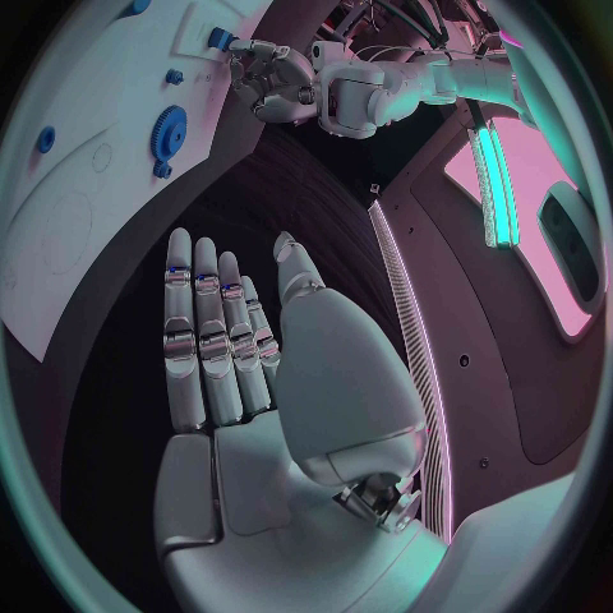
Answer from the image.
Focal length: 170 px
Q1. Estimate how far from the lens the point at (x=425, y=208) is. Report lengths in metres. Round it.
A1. 1.80

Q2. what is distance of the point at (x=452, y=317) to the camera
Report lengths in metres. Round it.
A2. 1.28

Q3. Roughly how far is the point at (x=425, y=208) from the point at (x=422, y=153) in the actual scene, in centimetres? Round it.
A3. 105

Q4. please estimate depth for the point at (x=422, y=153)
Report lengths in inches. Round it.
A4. 78

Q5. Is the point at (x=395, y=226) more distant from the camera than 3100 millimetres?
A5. No

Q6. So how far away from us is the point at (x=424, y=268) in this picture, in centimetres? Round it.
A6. 169

